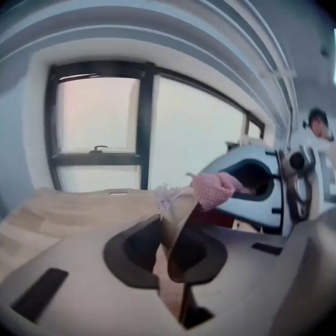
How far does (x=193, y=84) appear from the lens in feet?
2.820

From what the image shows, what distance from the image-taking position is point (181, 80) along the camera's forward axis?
80.6 cm

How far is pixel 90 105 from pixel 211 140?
4.448 ft

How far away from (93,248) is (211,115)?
1524 millimetres

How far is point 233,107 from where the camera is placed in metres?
1.215

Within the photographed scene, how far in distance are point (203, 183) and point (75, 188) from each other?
3.957 ft

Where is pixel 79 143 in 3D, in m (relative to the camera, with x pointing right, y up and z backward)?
(-0.795, 0.218, -0.690)

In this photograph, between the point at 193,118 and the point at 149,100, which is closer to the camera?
the point at 149,100

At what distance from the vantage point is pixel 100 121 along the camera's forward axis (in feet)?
2.295

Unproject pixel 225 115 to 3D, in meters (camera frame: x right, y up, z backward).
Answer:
(0.813, 0.725, -1.199)

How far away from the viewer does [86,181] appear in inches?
31.23

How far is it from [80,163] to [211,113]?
1.523 meters

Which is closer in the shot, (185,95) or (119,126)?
(119,126)

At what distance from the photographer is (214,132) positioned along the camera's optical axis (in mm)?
1204

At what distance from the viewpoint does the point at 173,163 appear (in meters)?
1.102

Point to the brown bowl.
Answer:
(179, 220)

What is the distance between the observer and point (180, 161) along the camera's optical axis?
3.684 feet

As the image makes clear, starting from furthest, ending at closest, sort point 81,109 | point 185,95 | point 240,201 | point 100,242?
point 185,95 > point 81,109 > point 100,242 > point 240,201
